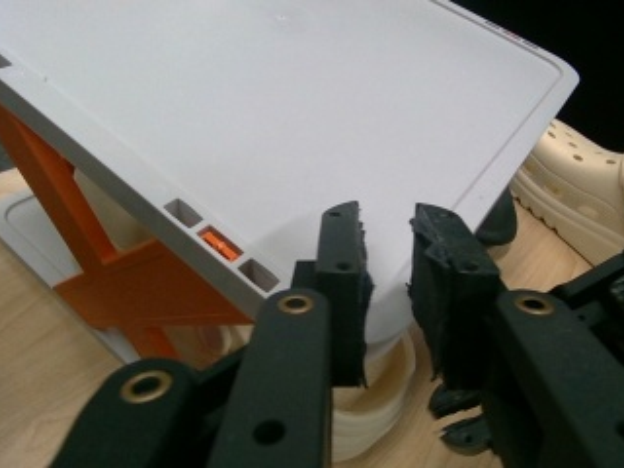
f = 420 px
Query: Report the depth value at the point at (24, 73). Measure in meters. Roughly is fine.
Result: 0.12 m
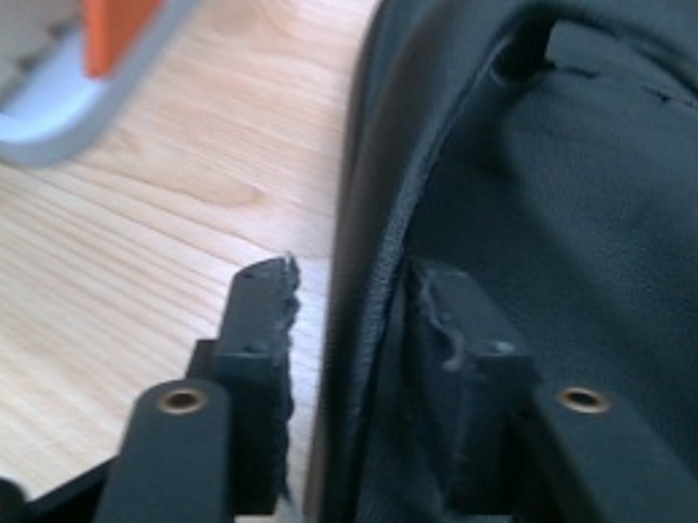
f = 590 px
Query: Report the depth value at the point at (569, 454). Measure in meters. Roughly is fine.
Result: 0.06 m
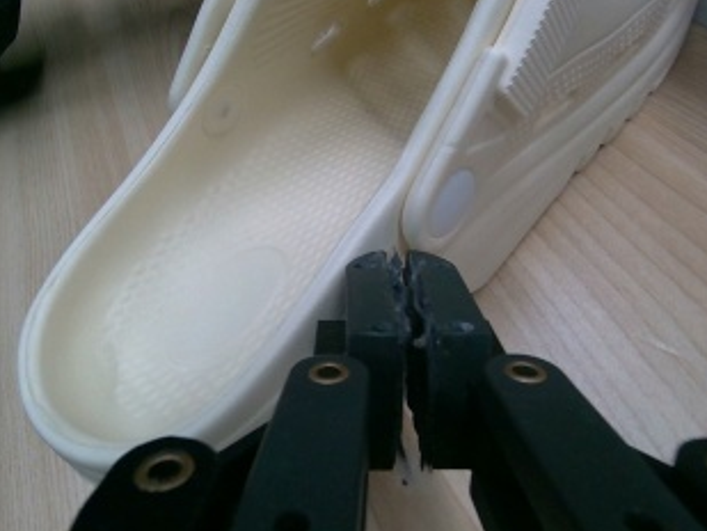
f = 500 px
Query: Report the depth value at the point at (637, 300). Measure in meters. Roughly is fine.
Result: 0.14 m
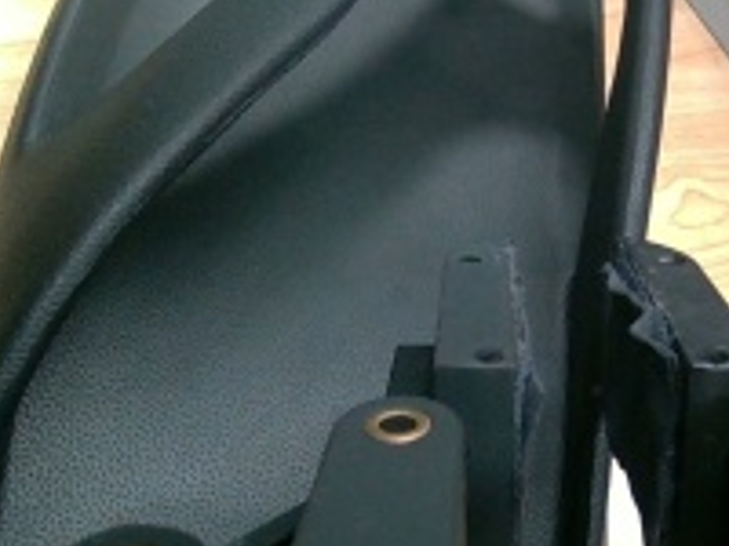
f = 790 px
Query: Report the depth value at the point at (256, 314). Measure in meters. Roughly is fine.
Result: 0.13 m
